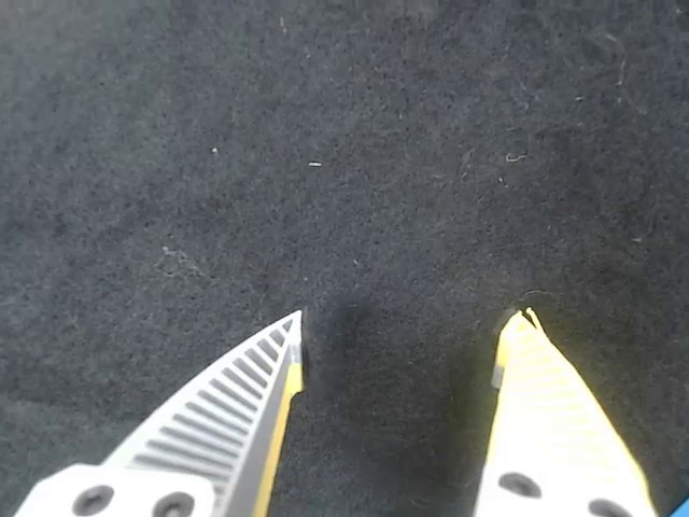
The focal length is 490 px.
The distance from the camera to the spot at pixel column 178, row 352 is 14 cm.
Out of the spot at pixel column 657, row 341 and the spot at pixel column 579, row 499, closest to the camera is the spot at pixel column 579, row 499.
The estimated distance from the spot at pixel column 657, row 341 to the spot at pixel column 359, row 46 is 12 cm.
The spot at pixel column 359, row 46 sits 13 cm from the camera.
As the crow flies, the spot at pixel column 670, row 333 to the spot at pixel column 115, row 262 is 16 cm.
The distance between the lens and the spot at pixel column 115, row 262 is 14 cm.
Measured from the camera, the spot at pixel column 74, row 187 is 14 cm away.
